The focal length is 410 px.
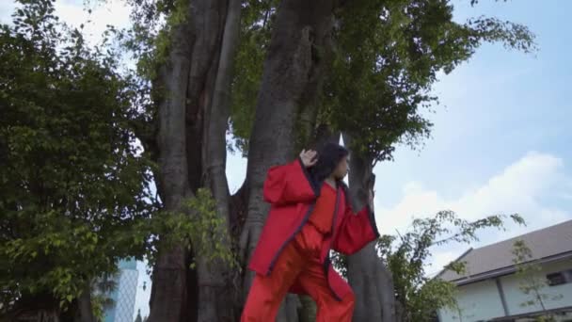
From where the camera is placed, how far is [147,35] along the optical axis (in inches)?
200

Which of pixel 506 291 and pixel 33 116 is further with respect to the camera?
pixel 506 291

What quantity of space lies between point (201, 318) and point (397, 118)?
441 cm

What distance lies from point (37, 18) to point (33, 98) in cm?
93

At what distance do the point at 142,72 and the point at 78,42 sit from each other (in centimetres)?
74

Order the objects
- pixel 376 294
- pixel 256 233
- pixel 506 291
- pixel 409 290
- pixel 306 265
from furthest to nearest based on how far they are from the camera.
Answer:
1. pixel 506 291
2. pixel 409 290
3. pixel 376 294
4. pixel 256 233
5. pixel 306 265

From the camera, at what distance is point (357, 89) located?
671cm

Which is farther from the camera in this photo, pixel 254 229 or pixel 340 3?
pixel 340 3

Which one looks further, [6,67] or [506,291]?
[506,291]

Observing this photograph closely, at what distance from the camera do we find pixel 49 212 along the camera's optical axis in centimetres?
328

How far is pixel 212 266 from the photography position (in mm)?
4203

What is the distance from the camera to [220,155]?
499 centimetres

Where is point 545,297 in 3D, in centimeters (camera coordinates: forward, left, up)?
(1130, -719, -377)

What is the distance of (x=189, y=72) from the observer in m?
5.69

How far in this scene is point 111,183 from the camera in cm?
372

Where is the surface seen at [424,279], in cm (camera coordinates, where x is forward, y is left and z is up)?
(815, -278, -236)

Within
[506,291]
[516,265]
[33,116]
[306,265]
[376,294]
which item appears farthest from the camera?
[506,291]

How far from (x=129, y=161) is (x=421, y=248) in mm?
6307

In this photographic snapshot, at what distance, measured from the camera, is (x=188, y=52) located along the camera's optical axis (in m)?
5.77

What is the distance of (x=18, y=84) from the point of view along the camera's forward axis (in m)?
3.69

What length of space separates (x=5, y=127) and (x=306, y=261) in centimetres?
300

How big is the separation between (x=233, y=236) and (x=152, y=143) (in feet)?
5.47

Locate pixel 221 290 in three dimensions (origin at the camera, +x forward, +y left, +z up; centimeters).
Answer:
(416, 66, -132)
